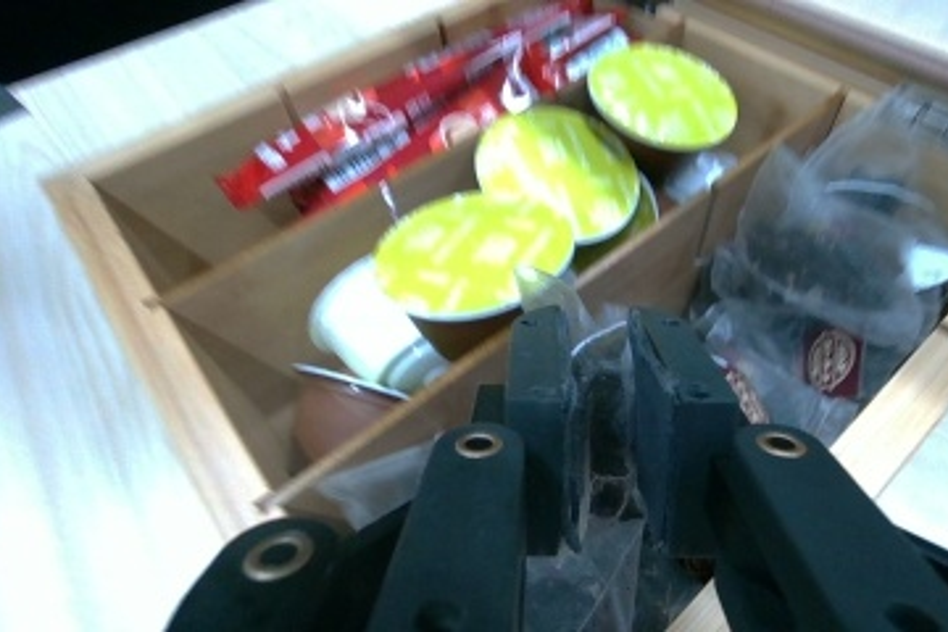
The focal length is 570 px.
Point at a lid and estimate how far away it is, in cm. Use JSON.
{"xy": [554, 159], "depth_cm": 18.2}
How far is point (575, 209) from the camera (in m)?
0.174
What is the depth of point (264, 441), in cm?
15.1
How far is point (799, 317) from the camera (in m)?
0.157
